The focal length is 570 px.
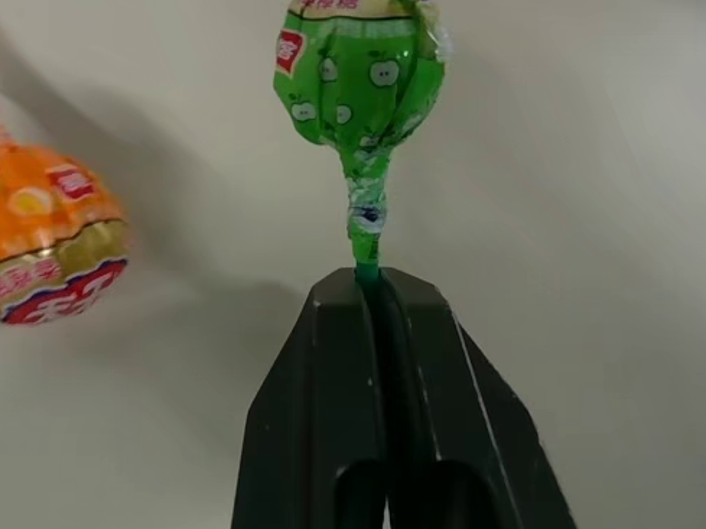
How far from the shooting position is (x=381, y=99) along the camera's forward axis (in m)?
0.085

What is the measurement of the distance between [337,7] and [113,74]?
0.052 metres

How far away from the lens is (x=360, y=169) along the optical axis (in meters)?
0.090

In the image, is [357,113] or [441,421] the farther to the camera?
[357,113]

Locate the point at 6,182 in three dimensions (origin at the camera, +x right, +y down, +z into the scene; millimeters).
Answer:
(-56, -13, 89)

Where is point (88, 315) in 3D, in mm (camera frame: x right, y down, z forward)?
(-46, 9, 98)

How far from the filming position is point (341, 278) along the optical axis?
3.55 inches

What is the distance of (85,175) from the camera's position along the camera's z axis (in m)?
0.096

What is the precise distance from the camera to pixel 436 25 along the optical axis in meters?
0.086

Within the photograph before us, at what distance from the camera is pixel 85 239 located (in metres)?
0.091

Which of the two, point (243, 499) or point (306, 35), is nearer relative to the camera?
point (243, 499)

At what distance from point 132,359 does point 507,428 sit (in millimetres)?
64

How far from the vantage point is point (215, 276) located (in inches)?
4.15

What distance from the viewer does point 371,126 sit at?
0.087m

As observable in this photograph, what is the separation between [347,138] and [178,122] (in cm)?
4.2
